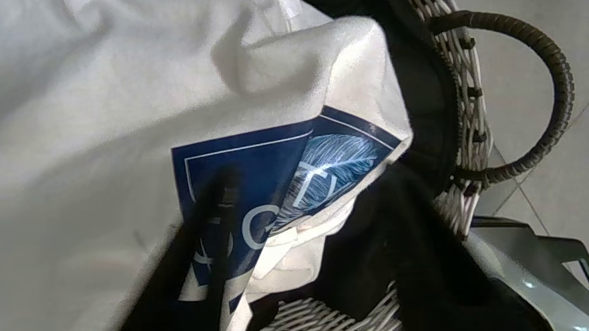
[request] In three-dimensional space, how far apart are the spot at <12, 105> and the spot at <426, 132>? Answer in a sentence.
[reply] Taking depth into account, the spot at <12, 105> and the spot at <426, 132> are 29.3 centimeters apart.
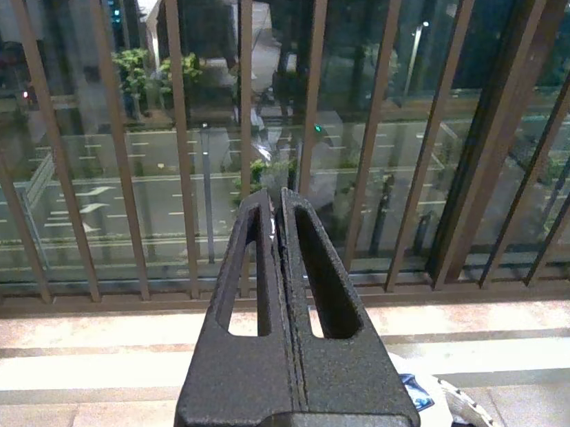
[request] In three-dimensional space, how far apart are the spot at <97, 330> and the spot at <225, 13>? Answer in a sentence.
[reply] Taking depth into account, the spot at <97, 330> and the spot at <225, 13> are 78.0 centimeters apart.
